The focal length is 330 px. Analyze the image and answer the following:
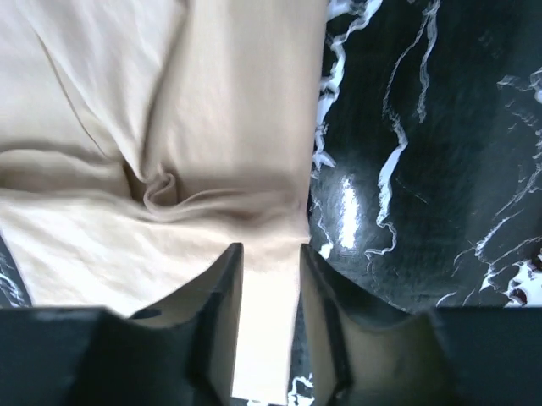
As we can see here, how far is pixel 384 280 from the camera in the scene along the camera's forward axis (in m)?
0.215

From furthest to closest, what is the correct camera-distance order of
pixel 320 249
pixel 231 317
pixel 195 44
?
pixel 320 249
pixel 195 44
pixel 231 317

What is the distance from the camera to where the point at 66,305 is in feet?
0.897

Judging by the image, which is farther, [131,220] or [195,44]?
[131,220]

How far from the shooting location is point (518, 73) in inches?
5.79

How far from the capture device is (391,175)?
0.595 feet

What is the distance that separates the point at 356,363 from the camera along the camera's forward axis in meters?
0.054

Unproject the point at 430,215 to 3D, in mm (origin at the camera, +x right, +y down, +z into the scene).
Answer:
(89, 5, 187)

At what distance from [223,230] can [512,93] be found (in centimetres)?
16.6

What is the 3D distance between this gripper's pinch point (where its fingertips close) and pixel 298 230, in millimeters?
51

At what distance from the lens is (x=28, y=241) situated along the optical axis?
0.815 feet

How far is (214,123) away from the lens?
18.1 centimetres

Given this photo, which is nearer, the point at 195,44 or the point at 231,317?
the point at 231,317

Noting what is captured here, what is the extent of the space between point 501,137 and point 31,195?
11.34 inches

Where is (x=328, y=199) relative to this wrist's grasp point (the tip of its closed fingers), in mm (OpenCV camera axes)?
(33, -24, 47)

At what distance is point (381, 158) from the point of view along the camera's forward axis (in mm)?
178

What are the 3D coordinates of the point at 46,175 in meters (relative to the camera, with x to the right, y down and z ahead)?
(-0.152, -0.021, 0.218)

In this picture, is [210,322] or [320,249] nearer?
[210,322]

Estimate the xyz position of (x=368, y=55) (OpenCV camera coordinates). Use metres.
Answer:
(0.045, -0.072, 0.157)

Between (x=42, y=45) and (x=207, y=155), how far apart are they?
10.5 cm

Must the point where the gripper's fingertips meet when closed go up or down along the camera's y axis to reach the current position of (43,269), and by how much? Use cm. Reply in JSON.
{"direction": "down", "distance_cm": 3.0}

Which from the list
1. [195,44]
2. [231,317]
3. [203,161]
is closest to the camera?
[231,317]

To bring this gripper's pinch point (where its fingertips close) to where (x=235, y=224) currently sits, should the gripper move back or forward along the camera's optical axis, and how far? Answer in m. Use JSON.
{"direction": "forward", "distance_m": 0.054}

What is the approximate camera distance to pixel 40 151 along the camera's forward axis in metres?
0.214

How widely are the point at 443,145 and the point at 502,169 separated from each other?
0.033 m

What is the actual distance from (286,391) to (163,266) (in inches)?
5.60

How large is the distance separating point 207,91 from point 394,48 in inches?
3.70
